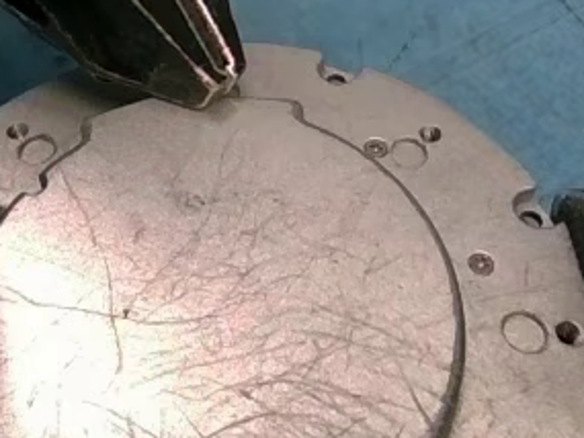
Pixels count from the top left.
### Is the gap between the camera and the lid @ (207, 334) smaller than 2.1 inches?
no

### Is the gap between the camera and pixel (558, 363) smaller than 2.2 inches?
no

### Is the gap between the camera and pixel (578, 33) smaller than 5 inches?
no

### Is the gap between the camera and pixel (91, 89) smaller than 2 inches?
no

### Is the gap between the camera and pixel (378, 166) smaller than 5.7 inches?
yes

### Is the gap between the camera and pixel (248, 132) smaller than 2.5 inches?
no

